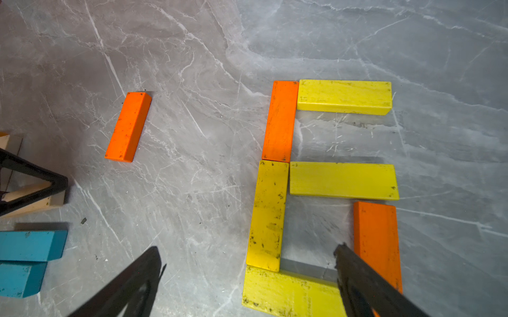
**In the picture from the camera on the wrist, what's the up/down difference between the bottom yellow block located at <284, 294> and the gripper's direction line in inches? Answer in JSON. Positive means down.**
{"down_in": 2.8}

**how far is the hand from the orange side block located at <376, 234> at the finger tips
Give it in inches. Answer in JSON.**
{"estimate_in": 4.6}

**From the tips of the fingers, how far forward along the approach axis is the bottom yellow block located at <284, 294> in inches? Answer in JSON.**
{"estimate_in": 0.8}

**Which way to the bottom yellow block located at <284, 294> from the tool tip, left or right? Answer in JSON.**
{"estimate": "right"}

